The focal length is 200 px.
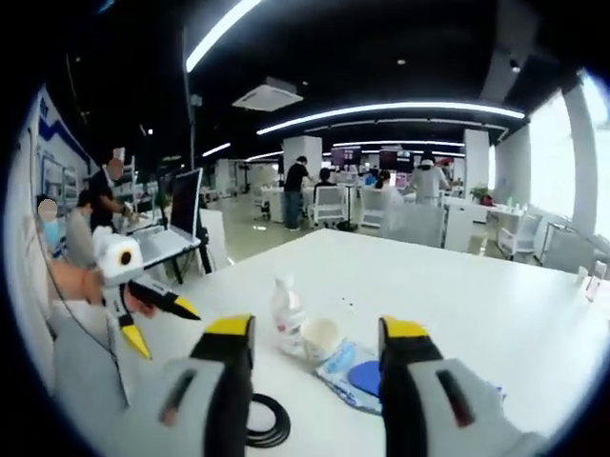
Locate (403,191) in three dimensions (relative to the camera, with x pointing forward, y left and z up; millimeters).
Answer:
(2932, -1425, 626)

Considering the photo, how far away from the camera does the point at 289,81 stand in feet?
8.276

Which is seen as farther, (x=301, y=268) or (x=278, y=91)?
(x=278, y=91)

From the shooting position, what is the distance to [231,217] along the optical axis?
4.983 m

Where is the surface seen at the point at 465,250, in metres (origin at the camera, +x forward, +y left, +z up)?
(2.366, -2.268, -0.299)

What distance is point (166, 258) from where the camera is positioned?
49.7 centimetres

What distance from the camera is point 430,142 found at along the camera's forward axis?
4.639 meters

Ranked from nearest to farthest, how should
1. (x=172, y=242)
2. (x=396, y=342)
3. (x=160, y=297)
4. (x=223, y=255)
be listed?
(x=396, y=342)
(x=160, y=297)
(x=172, y=242)
(x=223, y=255)

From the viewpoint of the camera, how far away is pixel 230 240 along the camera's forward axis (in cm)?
345.8

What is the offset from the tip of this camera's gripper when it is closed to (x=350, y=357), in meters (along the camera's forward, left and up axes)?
(0.193, -0.057, -0.185)

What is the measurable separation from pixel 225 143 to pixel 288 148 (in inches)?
76.63

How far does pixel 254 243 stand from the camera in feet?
10.842

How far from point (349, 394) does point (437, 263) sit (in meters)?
0.655

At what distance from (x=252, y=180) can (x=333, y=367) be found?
235.04 inches

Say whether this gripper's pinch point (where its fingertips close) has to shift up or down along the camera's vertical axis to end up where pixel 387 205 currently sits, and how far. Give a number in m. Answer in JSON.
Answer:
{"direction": "up", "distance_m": 0.233}

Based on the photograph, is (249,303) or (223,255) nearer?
(249,303)

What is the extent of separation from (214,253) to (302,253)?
1.498m

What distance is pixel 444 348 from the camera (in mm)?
305

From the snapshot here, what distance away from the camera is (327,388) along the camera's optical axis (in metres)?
0.266

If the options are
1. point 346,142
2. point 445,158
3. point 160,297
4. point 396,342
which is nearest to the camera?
point 396,342

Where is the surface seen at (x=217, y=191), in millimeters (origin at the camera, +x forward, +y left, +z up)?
(5279, 2818, 1144)

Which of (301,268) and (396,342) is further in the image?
(301,268)

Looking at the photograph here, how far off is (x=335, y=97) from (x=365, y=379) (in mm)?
4164

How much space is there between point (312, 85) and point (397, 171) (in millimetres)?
2074

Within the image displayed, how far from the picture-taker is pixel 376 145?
17.595ft

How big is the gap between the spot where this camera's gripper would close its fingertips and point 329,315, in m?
0.379

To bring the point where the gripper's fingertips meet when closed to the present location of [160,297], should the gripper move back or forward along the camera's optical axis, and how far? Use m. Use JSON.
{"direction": "forward", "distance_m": 0.096}
